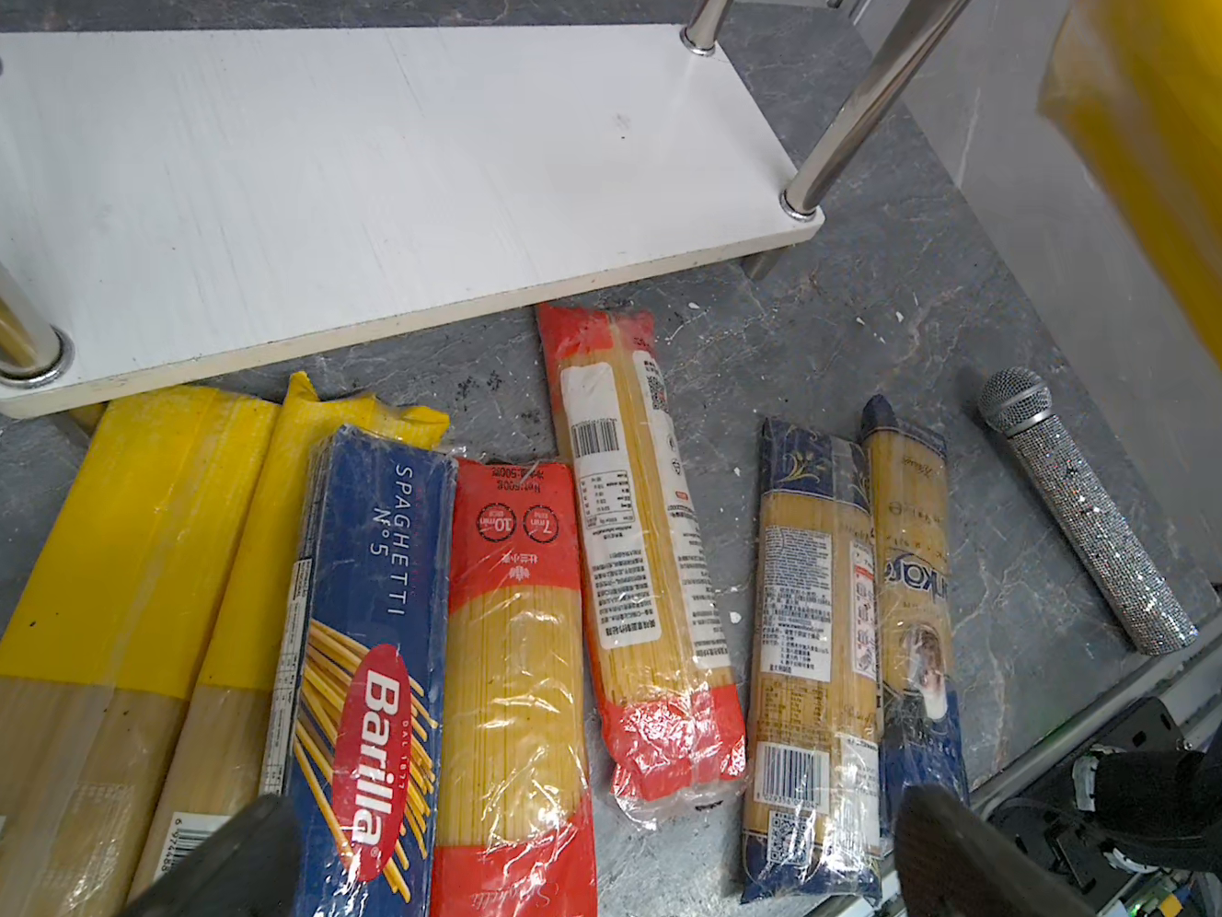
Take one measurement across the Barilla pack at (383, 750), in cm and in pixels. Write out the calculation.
True size ≈ 6.3 cm
Edge pixels: (289, 742), (439, 756)
Apparent size = √((439 - 289)² + (756 - 742)²) = 151 px
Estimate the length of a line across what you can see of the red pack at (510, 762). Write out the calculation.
True size ≈ 6.9 cm
Edge pixels: (443, 761), (585, 764)
Apparent size = √((585 - 443)² + (764 - 761)²) = 142 px
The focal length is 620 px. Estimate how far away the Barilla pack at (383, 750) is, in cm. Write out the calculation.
Distance = focal length × true size / apparent size = 620 × 6.3 / 151 = 25.9 cm
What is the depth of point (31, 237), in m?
0.281
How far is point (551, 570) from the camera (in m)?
0.331
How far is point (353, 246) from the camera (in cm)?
33.1
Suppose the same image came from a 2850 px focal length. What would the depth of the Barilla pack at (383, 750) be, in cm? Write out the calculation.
Distance = focal length × true size / apparent size = 2850 × 6.3 / 151 = 118.9 cm
